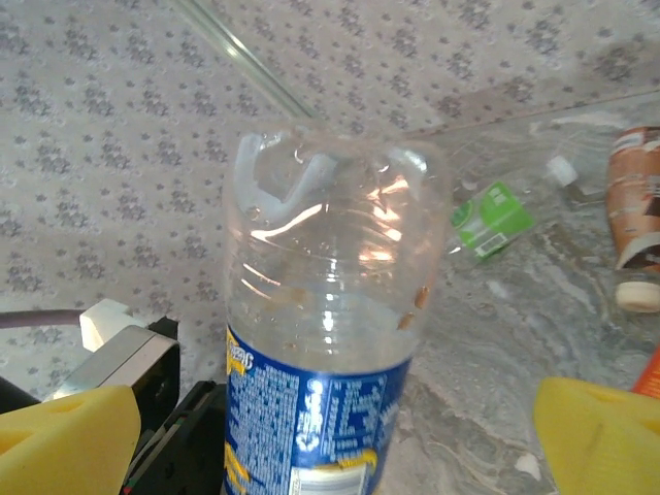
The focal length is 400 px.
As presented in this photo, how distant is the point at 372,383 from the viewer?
0.122m

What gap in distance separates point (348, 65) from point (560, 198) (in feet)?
1.334

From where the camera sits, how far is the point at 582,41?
45.4 centimetres

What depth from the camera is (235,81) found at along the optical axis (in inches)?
30.27

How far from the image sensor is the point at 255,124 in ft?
2.627

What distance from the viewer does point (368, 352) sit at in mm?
122

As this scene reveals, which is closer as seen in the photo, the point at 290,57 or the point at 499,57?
the point at 499,57

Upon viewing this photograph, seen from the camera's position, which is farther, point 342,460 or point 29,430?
point 342,460

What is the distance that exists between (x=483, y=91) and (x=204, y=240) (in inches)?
21.13

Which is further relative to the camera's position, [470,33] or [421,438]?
[470,33]

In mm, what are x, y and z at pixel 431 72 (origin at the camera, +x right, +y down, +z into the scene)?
(150, -263, 601)

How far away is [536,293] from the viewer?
417mm

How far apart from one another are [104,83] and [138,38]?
0.320ft

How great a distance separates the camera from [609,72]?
47.0 cm

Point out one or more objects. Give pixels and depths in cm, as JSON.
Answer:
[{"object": "brown-labelled bottle", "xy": [634, 206], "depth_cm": 34.2}, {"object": "green-labelled bottle", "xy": [490, 219], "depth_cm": 44.2}]

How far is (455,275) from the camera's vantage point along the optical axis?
502mm

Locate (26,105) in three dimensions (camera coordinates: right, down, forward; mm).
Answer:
(-447, -209, 584)

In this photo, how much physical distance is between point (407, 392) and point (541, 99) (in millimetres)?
430
